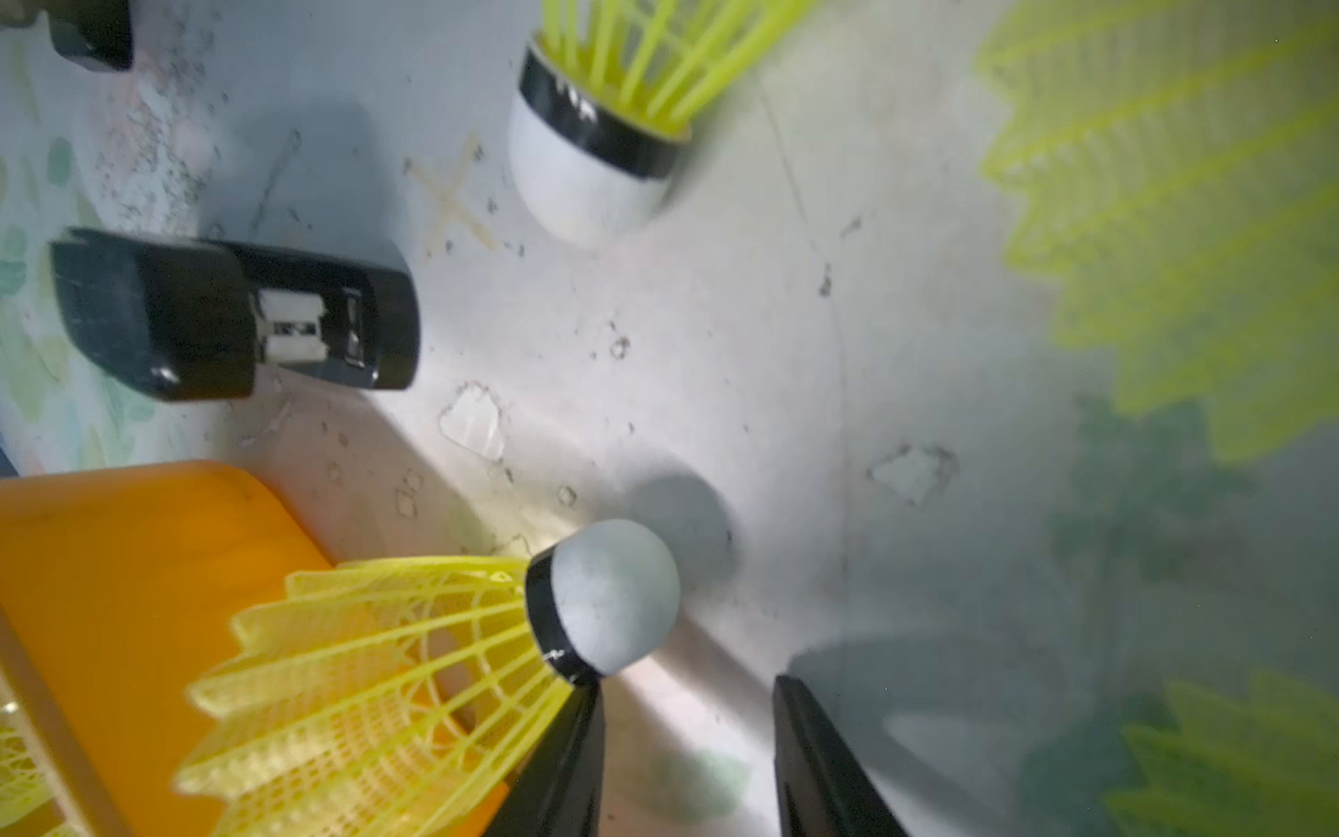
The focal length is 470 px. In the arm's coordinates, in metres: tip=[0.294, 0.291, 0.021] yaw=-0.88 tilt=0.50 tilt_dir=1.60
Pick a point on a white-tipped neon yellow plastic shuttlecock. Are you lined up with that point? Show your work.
White-tipped neon yellow plastic shuttlecock: pixel (1169, 141)
Where the gripper would land: (694, 664)
Gap right in the picture ~ 0.066 m
Gap up in the picture ~ 0.091 m
Picture right, in the arm's axes = (cos(yaw), sin(yaw)) = (cos(-0.88), sin(-0.88)) = (0.637, -0.771)
Picture up, in the arm's axes = (-sin(yaw), cos(yaw)) = (0.771, 0.637)
Move = gap right * picture right + gap up * picture up = 0.066 * (0.637, -0.771) + 0.091 * (0.771, 0.637) = (0.112, 0.007) m
Goal = tip + move = (0.294, 0.291) + (0.112, 0.007) = (0.406, 0.298) m
Distance to move = sqrt(0.112**2 + 0.007**2) = 0.112 m
Lined up (within 0.02 m)? 0.112 >= 0.02, so no
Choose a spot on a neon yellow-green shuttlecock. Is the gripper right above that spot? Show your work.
Neon yellow-green shuttlecock: pixel (676, 71)
Where the gripper would land: (694, 664)
Gap right in the picture ~ 0.001 m
Gap up in the picture ~ 0.106 m
Picture right, in the arm's axes = (cos(yaw), sin(yaw)) = (cos(-0.88), sin(-0.88)) = (0.637, -0.771)
Picture up, in the arm's axes = (-sin(yaw), cos(yaw)) = (0.771, 0.637)
Move = gap right * picture right + gap up * picture up = 0.001 * (0.637, -0.771) + 0.106 * (0.771, 0.637) = (0.082, 0.067) m
Goal = tip + move = (0.294, 0.291) + (0.082, 0.067) = (0.376, 0.358) m
Distance to move = sqrt(0.082**2 + 0.067**2) = 0.106 m
Lined up (within 0.02 m)? 0.106 >= 0.02, so no
